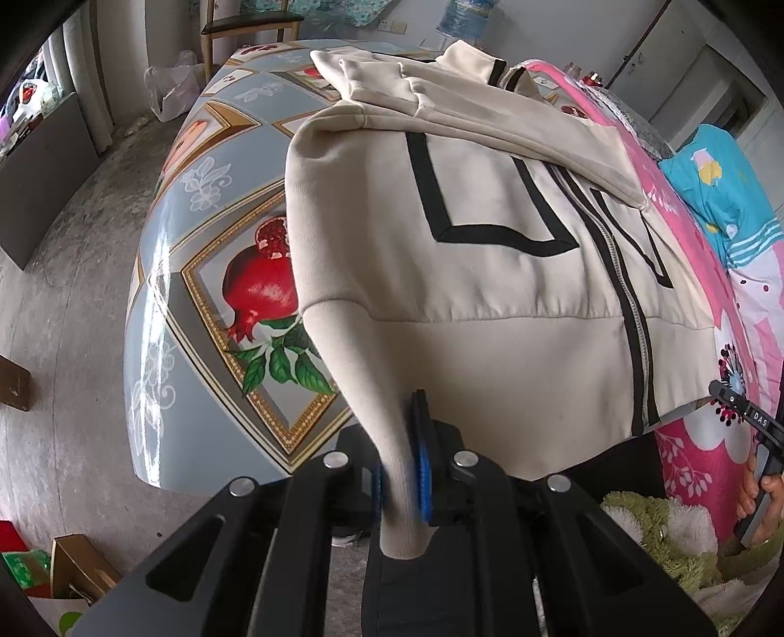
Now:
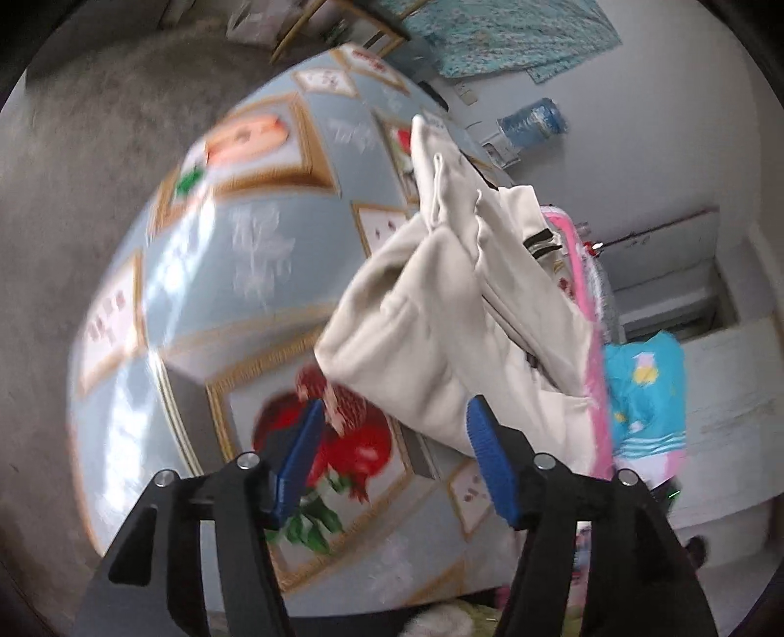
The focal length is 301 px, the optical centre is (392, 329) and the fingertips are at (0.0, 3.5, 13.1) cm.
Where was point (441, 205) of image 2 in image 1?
[353, 82]
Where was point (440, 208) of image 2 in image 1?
[352, 85]
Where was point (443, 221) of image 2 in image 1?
[358, 89]
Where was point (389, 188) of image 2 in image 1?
[309, 102]
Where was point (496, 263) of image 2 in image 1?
[450, 100]
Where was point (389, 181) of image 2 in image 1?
[307, 98]
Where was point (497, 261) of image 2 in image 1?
[452, 99]
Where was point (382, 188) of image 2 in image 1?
[302, 104]
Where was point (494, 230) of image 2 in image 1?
[434, 81]
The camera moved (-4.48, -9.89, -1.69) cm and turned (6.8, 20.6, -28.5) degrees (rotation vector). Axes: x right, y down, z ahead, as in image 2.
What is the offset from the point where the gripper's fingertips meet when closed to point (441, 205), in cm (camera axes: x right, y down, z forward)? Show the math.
Match in image 1: (353, 82)
Lens distortion: too large to triangulate
Depth by eye ≈ 23.2 cm
Right of the camera ≈ 4.1 cm
Down from the camera ≈ -10.3 cm
From the fingertips = (right, down, depth) - fingertips = (4.1, -10.3, 23.2) - (0.0, 3.5, 13.1) = (4.1, -13.8, 10.1) cm
Between the fingers? no
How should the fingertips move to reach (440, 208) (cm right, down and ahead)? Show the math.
Match in image 1: (352, 85)
Lens distortion: too large to triangulate
Depth by eye ≈ 23.1 cm
Right of the camera ≈ 3.9 cm
Down from the camera ≈ -9.9 cm
From the fingertips = (right, down, depth) - fingertips = (3.9, -9.9, 23.1) - (0.0, 3.5, 13.1) = (3.9, -13.4, 10.0) cm
Between the fingers? no
